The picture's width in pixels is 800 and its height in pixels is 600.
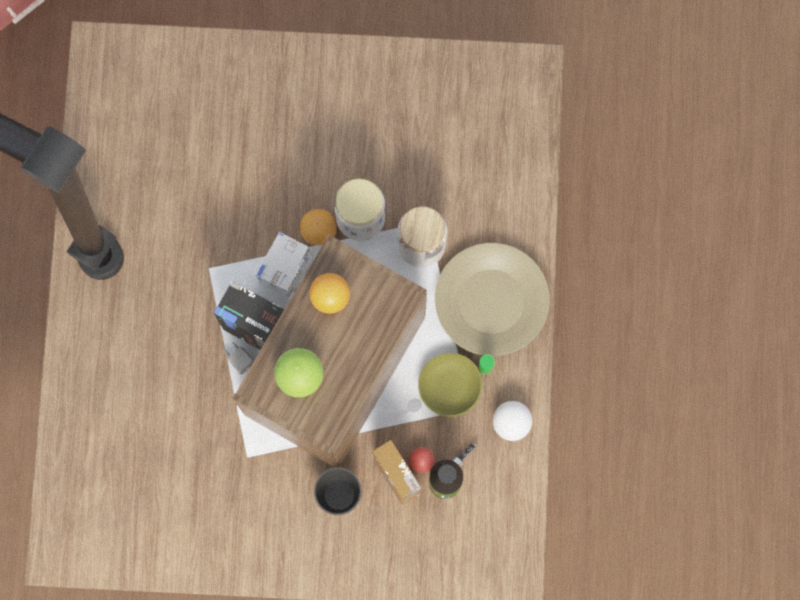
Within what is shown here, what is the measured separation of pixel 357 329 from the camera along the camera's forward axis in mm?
3037

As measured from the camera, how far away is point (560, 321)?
4.048 meters

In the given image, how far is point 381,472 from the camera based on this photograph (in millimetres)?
3218

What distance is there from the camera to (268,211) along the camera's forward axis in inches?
130.56

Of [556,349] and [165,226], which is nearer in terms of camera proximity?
[165,226]

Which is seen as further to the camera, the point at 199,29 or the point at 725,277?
the point at 725,277

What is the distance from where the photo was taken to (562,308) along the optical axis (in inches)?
159.57

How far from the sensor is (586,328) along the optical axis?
159.27 inches

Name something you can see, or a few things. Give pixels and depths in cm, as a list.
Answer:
- cylinder (486, 364): 320.5 cm
- plate (492, 299): 328.4 cm

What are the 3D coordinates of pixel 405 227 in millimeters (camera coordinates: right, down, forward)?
(9, -122, 3175)

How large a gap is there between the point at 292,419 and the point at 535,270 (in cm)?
54.2

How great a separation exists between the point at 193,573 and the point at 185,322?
1.420 feet

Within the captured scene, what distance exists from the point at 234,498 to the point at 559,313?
1081mm

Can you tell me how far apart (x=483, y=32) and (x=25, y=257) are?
111.5 cm

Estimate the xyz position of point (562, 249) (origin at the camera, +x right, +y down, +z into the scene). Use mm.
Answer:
(351, -109, 4076)

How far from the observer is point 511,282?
3289 millimetres

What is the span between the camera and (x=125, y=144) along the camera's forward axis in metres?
3.338
